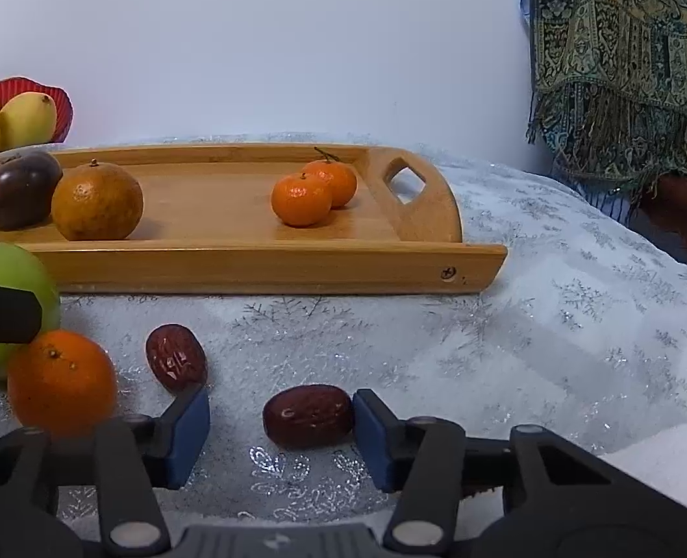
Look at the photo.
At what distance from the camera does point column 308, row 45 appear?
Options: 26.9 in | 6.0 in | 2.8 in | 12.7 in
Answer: 26.9 in
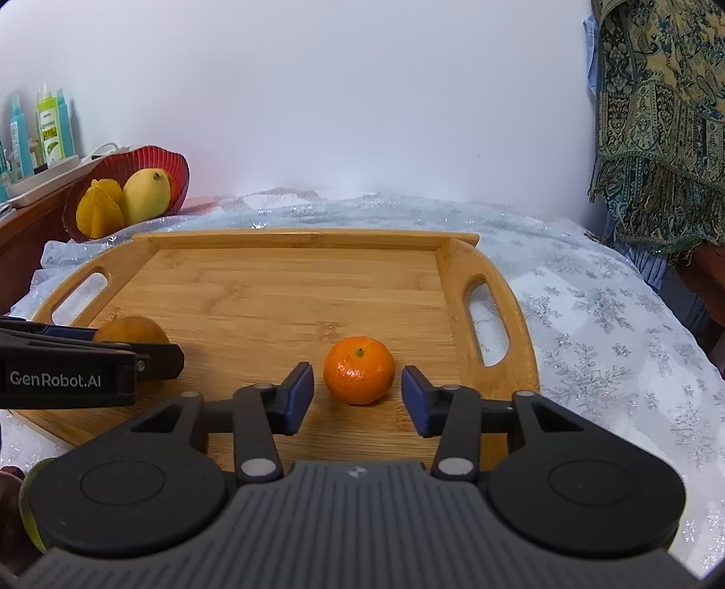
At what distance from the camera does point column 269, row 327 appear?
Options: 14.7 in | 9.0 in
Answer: 9.0 in
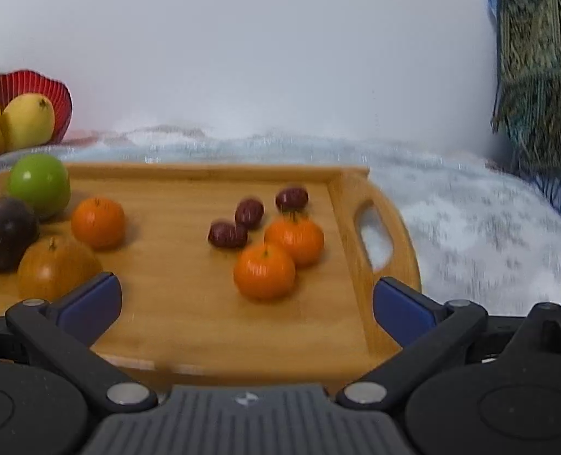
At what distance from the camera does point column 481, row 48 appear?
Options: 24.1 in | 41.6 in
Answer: 24.1 in
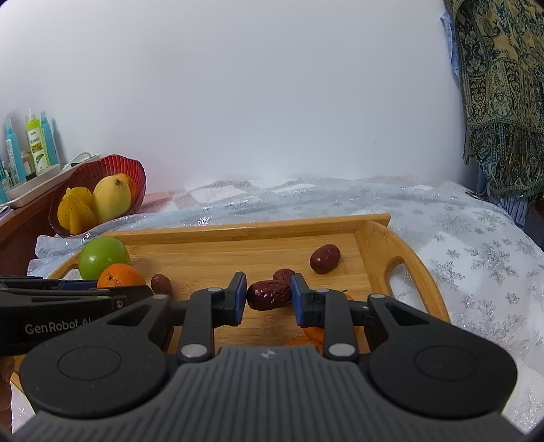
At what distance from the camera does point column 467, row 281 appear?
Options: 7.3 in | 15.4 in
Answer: 7.3 in
